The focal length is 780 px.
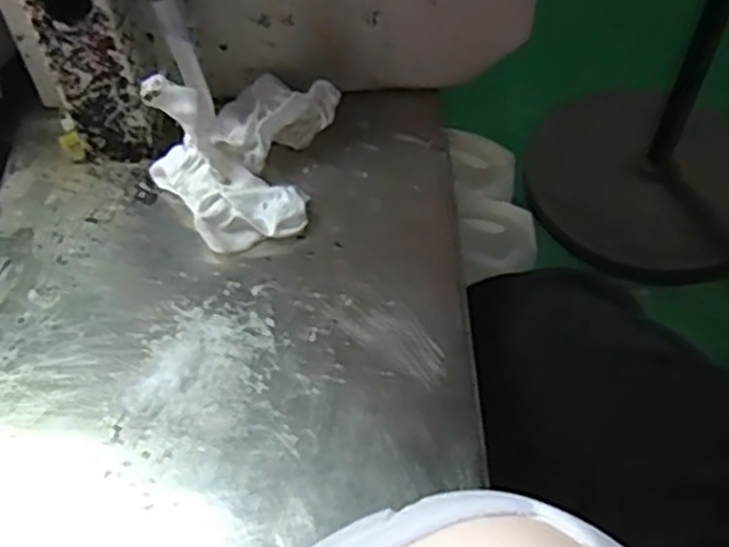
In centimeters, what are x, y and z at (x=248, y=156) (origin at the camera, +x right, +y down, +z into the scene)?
(-6.0, -6.0, 40.1)

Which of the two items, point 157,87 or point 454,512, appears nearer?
point 454,512

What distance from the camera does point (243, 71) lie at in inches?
16.66

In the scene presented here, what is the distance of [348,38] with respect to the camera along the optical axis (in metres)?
0.41

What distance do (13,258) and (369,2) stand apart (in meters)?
0.22

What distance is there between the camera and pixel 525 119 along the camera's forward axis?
1789 mm

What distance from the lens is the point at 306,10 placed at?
39.3 centimetres

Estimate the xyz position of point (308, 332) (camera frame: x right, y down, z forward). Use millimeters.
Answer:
(-25, 26, 346)

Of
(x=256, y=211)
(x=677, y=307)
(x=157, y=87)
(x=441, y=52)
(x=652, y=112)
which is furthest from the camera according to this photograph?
(x=652, y=112)

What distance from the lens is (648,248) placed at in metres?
1.28

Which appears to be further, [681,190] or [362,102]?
[681,190]

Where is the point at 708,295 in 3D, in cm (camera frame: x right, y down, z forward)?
(52.0, 3.5, 123.5)

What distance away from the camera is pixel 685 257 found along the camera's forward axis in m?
1.26

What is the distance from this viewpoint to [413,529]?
0.15 metres

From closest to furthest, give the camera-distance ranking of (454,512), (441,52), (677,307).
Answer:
(454,512)
(441,52)
(677,307)

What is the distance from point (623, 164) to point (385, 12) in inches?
40.71

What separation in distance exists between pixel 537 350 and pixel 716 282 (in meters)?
0.98

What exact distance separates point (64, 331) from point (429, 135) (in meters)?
0.21

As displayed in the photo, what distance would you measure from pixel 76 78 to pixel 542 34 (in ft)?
4.85

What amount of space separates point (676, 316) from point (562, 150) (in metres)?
0.33

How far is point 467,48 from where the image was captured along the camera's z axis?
1.362 feet

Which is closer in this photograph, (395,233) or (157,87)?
(157,87)

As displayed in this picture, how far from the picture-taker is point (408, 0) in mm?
390
